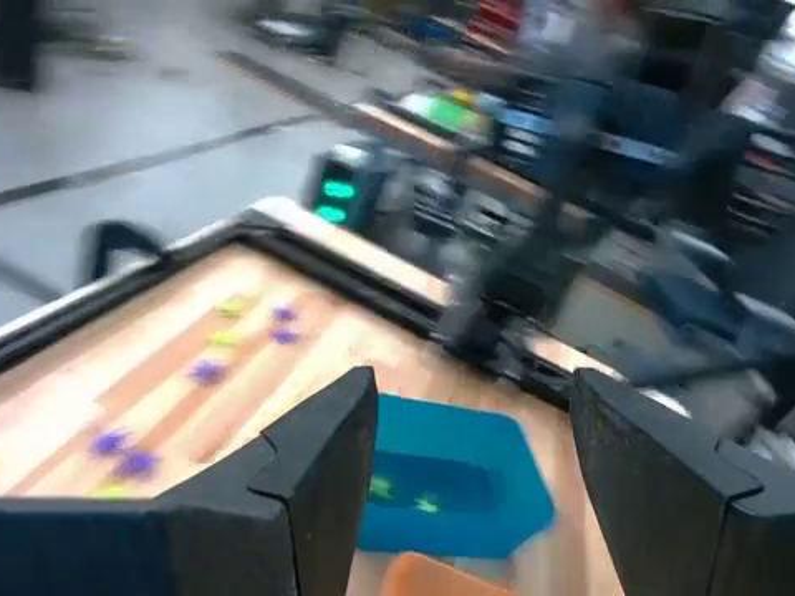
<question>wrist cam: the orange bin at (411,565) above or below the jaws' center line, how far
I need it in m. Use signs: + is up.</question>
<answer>-0.248</answer>
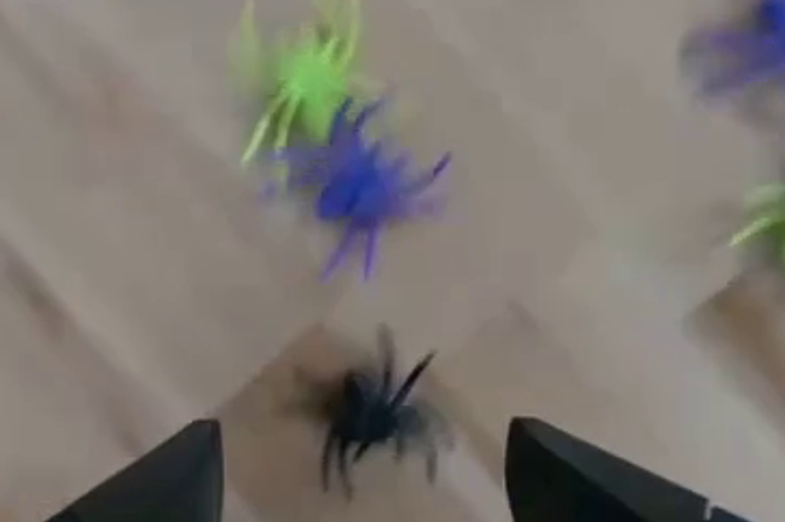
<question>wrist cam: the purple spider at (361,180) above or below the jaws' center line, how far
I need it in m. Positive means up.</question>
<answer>0.035</answer>
